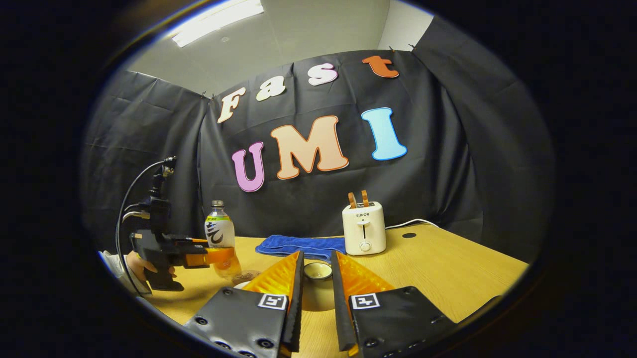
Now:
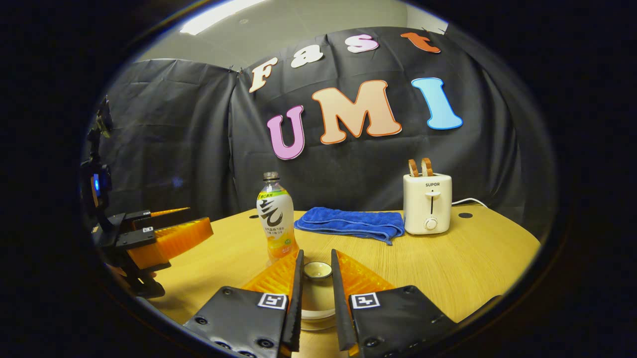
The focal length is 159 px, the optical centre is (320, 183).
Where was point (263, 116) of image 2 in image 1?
[228, 148]
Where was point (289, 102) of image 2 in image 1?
[251, 137]
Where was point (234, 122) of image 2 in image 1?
[202, 153]
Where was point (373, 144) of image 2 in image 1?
[323, 178]
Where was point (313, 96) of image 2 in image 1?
[272, 134]
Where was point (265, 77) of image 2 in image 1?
[232, 108]
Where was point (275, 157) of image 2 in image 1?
[239, 189]
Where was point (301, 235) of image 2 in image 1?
[260, 257]
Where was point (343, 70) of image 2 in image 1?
[300, 105]
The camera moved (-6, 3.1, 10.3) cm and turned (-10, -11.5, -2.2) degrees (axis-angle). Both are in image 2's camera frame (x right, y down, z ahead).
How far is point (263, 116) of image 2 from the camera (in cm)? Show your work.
Same point in image 1: (228, 148)
Lens distortion: too large to triangulate
Depth ~ 92.8 cm
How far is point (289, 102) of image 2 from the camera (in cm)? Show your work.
Same point in image 1: (251, 137)
Lens distortion: too large to triangulate
Depth ~ 82.9 cm
